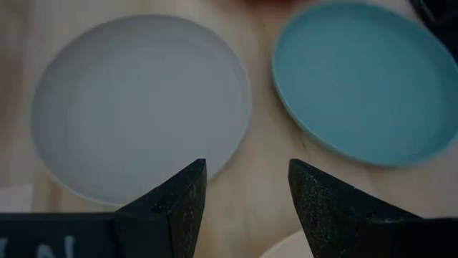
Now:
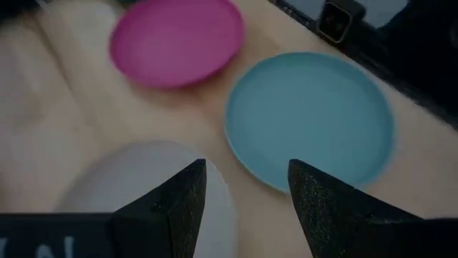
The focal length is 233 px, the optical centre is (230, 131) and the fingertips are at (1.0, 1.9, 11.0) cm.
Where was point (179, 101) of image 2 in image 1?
[236, 7]
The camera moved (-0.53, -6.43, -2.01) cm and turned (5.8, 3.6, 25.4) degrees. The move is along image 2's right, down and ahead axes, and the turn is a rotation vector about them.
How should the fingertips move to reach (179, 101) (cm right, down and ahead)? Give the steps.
In image 1: (236, 7)
Lens distortion: small
Corrected for the turn = (236, 7) rotated by (-5.8, -3.6, -25.4) degrees = (175, 46)
Disparity in y = 46 - 101 = -55 px
Pixels from centre = 46 - 131 = -85 px
Depth = (focal length × move down - pixels from centre × move ahead) / disparity = (233 × (-6.43) - (-85) × (-2.01)) / (-55) = (-1498.19 - 170.85) / (-55) = -1669.04 / (-55) = 30.3 cm
Right of the camera = (x - centre x) × depth / focal length = (179 - 230) × 30.3 / 233 = -6.6 cm
Down from the camera = (y - centre y) × depth / focal length = (101 - 131) × 30.3 / 233 = -3.9 cm
Offset = (right, down, depth) - fingertips = (-6.6, -3.9, 30.3) - (1.0, 1.9, 11.0) = (-7.6, -5.8, 19.3) cm
Between the fingers? no
